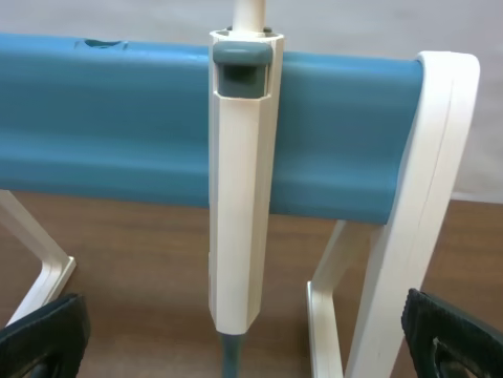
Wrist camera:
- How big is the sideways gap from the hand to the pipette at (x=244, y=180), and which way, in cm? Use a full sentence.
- Compared with the fingertips, the pipette at (x=244, y=180) sits off to the side by 0.2 cm left.
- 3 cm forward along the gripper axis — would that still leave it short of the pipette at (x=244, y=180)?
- yes
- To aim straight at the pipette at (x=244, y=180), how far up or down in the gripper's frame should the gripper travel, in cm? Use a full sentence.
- From the hand camera's perspective, the pipette at (x=244, y=180) is offset from the gripper centerline by 1.4 cm up.
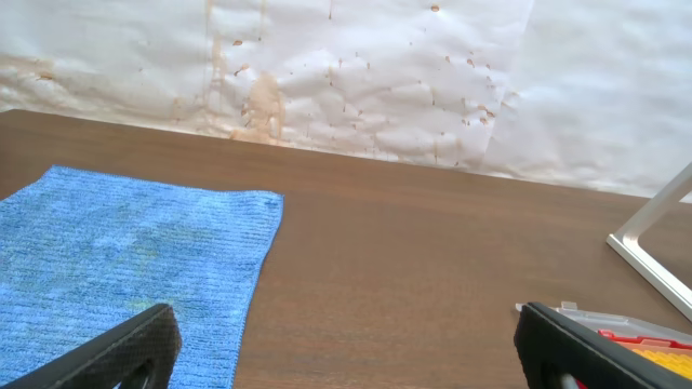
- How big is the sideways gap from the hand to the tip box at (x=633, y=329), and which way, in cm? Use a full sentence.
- Compared with the fingertips, the tip box at (x=633, y=329) sits off to the side by 28.0 cm right.
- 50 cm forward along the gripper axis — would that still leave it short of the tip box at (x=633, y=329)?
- no
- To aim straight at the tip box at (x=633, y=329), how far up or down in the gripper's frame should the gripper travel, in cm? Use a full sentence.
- From the hand camera's perspective, the tip box at (x=633, y=329) is offset from the gripper centerline by 19.8 cm down.
